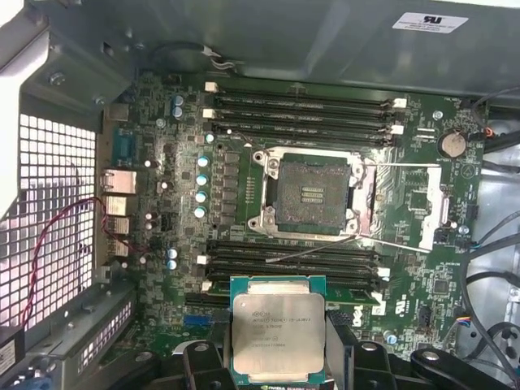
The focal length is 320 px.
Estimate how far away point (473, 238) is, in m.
0.290
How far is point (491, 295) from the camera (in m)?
0.298
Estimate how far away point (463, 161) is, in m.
0.273
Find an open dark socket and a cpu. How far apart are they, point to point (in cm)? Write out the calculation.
Open dark socket: at (313, 196), depth ≈ 27.0 cm
Cpu: at (275, 328), depth ≈ 14.6 cm
Difference in the image plane ≈ 7.2 cm
Depth difference = 27.0 − 14.6 = 12.4 cm
Distance = √(difference in the image plane² + depth difference²) = √(7.2² + 12.4²) = 14.3 cm
